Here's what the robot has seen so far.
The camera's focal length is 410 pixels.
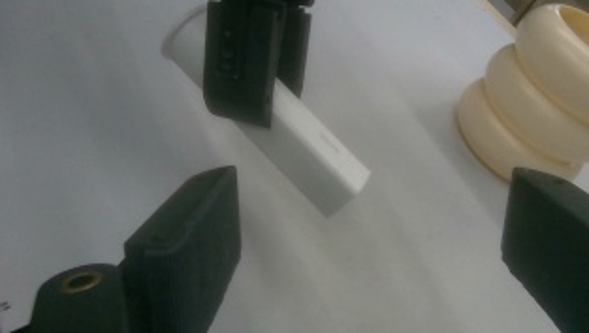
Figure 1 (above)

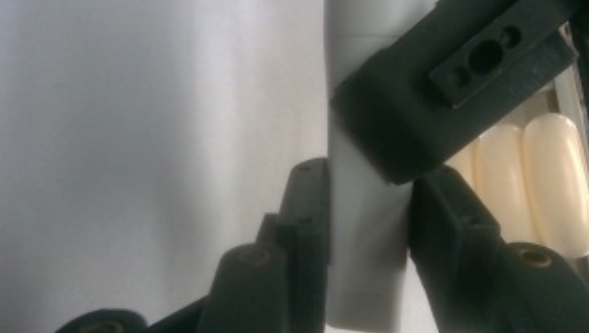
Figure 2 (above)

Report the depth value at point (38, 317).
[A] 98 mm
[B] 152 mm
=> A
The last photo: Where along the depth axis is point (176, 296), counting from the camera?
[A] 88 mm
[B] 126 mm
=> B
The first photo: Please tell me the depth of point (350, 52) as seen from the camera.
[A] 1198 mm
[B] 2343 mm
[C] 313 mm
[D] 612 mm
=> C
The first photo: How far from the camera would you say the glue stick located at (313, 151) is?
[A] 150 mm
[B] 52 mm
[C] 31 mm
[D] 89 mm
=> A
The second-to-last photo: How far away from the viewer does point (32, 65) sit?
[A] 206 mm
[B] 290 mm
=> A
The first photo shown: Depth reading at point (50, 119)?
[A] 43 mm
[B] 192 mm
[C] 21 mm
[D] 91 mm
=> B
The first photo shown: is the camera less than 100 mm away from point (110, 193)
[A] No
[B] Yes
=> A
